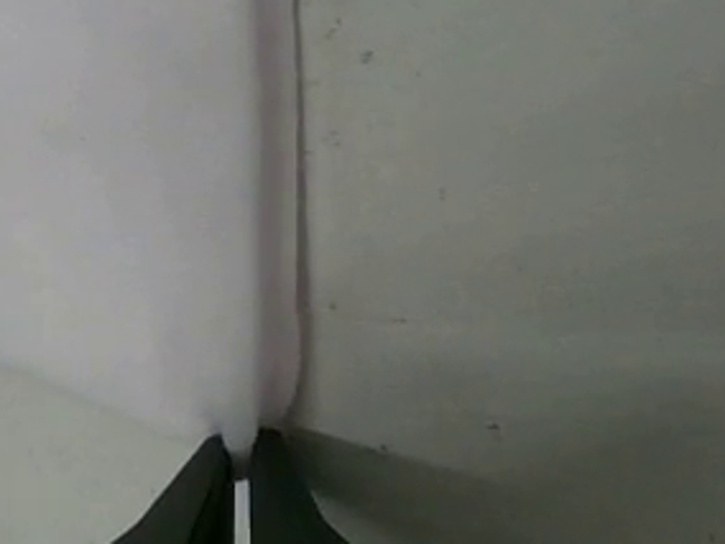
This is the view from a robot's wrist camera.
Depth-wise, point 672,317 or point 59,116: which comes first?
Point 672,317
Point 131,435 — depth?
17.6 cm
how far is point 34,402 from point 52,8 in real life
8.0 cm
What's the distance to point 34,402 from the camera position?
19.9 cm
